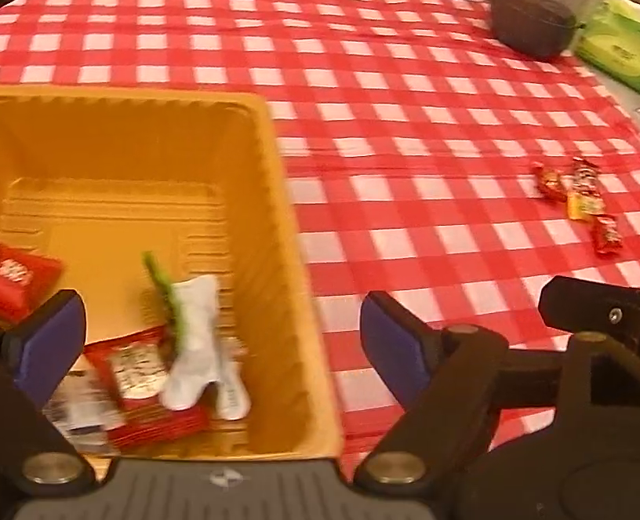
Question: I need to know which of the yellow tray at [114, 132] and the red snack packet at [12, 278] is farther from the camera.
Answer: The yellow tray is deeper.

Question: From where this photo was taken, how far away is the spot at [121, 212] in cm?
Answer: The spot at [121, 212] sits about 39.0 cm away.

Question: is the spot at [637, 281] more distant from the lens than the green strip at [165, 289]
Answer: yep

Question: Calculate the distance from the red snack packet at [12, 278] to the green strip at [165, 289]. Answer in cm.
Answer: The distance is about 8.8 cm.

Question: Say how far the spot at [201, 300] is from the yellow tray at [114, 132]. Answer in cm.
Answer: Looks like 14.7 cm.

